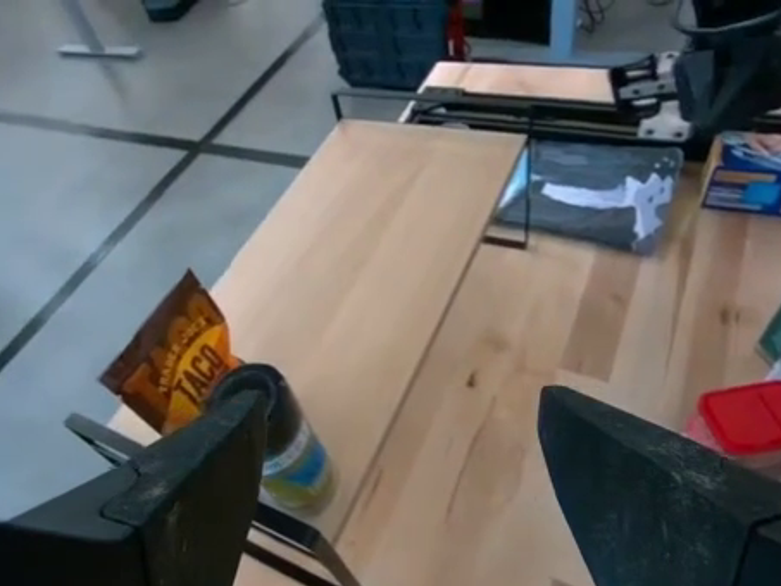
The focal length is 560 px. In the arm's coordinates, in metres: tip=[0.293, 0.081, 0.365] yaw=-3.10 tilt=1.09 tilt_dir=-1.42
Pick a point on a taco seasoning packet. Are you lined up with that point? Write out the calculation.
Taco seasoning packet: at (174, 361)
Where the gripper would land if it went straight down: below the image
Gap right in the image ≈ -0.134 m
Gap up in the image ≈ 0.126 m
Image right, in the arm's axes = (cos(yaw), sin(yaw)) = (cos(-3.10), sin(-3.10)) = (-0.999, -0.042)
Image up, in the arm's axes = (-sin(yaw), cos(yaw)) = (0.042, -0.999)
Move = gap right × image right + gap up × image up = -0.134 × (-0.999, -0.042) + 0.126 × (0.042, -0.999) = (0.139, -0.120) m
Goal = tip + move = (0.293, 0.081) + (0.139, -0.120) = (0.432, -0.039) m
Distance to move = √(0.139² + (-0.120)²) = 0.184 m
Lined up (within 0.02 m)? 0.184 ≥ 0.02, so no
